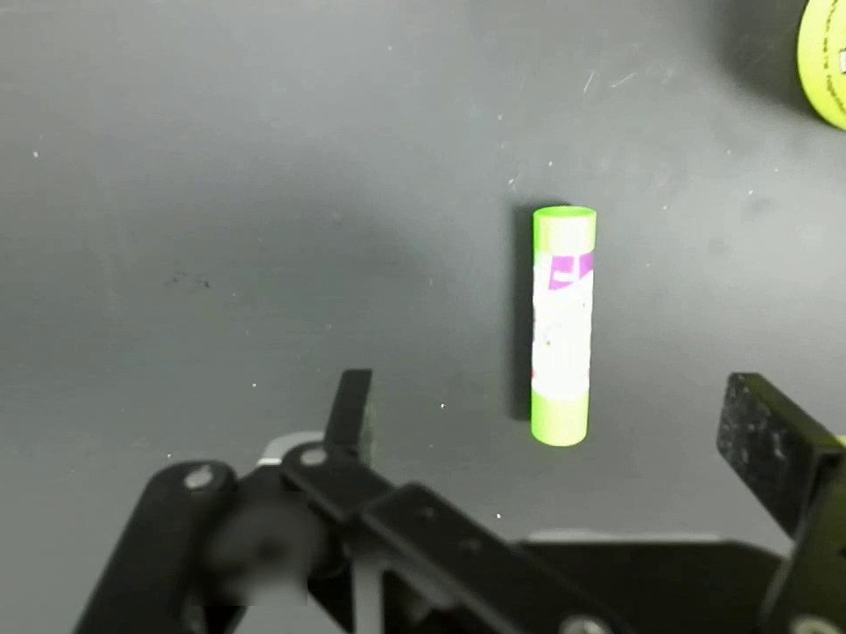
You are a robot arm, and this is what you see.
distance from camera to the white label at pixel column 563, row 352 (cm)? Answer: I'd estimate 28.3 centimeters.
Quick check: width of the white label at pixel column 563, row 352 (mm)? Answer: 24 millimeters, roughly.
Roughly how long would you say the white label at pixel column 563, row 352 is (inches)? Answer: 2.6 inches or so.
